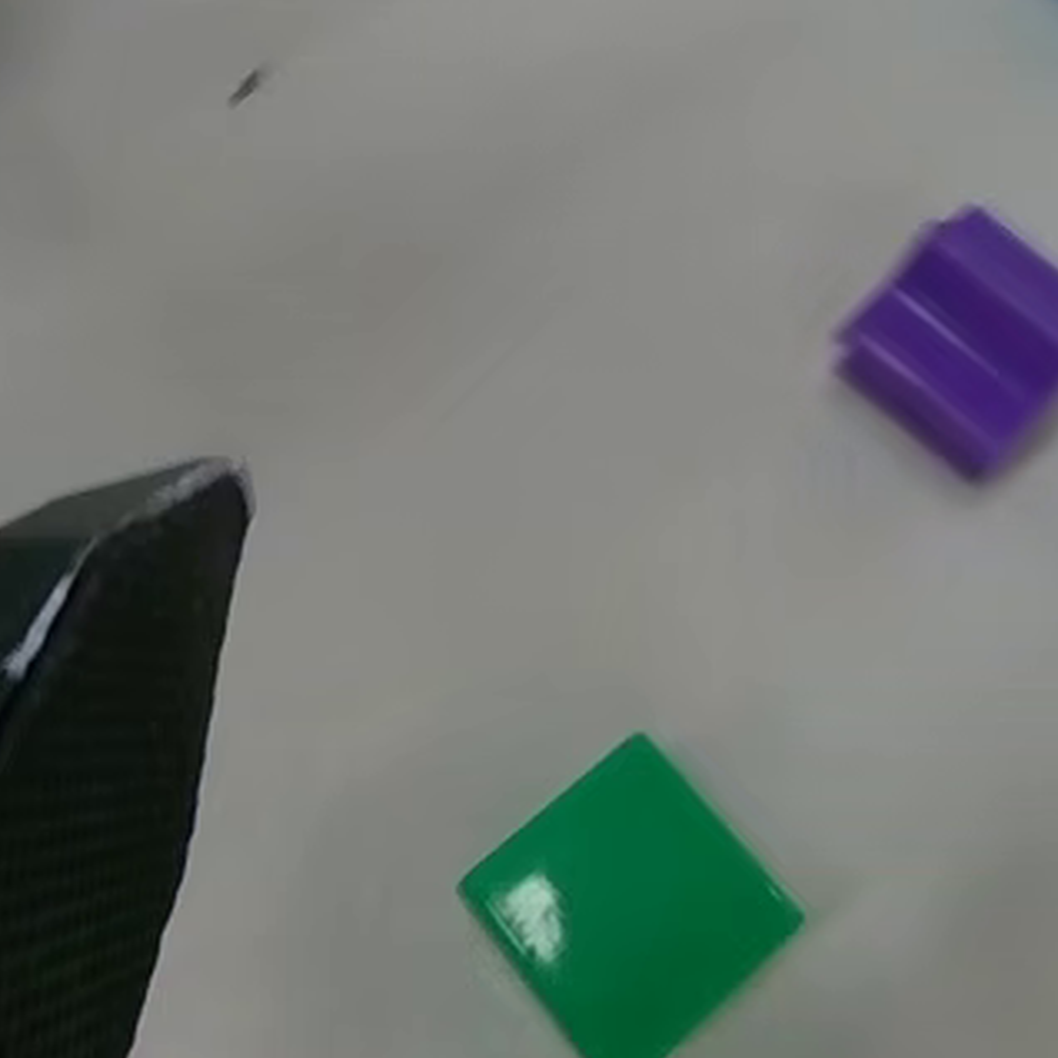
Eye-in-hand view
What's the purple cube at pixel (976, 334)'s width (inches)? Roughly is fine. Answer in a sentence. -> The true width of the purple cube at pixel (976, 334) is 1 inch.
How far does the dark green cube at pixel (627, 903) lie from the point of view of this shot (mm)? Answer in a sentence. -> The depth of the dark green cube at pixel (627, 903) is 159 millimetres.
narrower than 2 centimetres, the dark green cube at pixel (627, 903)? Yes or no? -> no
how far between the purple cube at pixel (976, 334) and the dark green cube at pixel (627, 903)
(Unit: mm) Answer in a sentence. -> Measured point to point, the purple cube at pixel (976, 334) and the dark green cube at pixel (627, 903) are 92 millimetres apart.
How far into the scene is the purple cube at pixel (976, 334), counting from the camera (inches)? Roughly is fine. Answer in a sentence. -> Measured from the camera, the purple cube at pixel (976, 334) is 7 inches away.
